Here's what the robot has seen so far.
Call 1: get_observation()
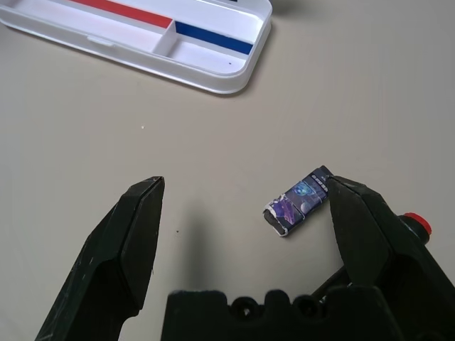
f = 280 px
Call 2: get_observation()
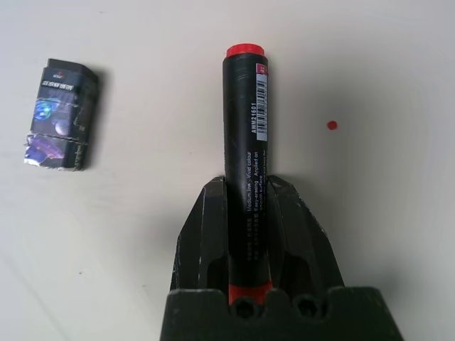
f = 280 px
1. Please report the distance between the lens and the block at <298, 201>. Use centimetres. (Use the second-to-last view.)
14.7 centimeters
